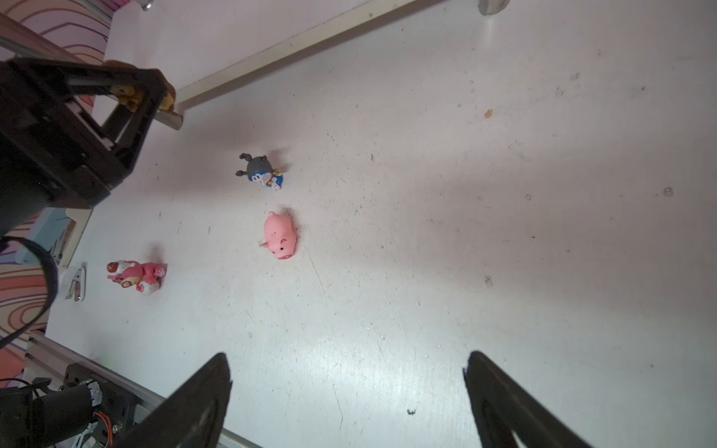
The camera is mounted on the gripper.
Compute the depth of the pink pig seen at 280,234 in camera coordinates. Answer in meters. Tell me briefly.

The distance from the camera to the pink pig seen at 280,234 is 0.275 metres.

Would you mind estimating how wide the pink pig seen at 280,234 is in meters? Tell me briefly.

The width across the pink pig seen at 280,234 works out to 0.035 metres.

